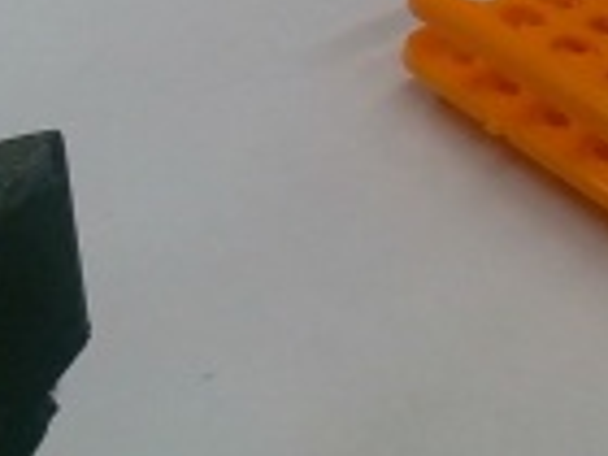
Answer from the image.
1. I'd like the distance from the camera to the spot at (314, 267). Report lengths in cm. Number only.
29.0
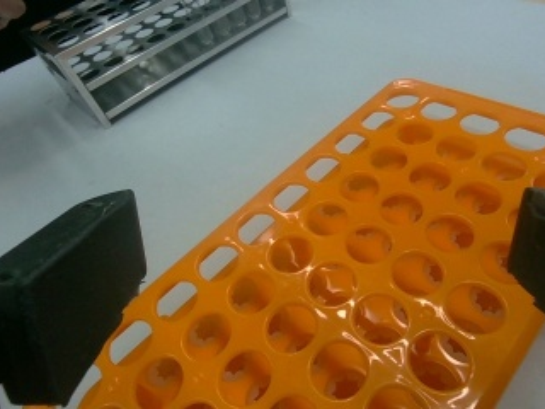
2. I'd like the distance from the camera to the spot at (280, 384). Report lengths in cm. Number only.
12.1
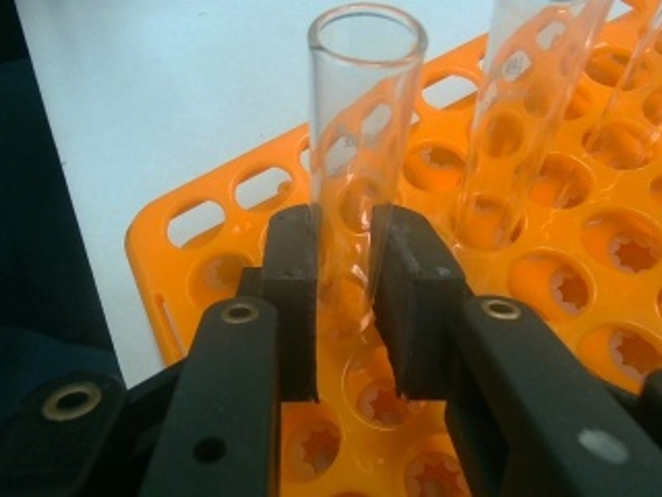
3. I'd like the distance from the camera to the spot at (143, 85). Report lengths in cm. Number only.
24.3
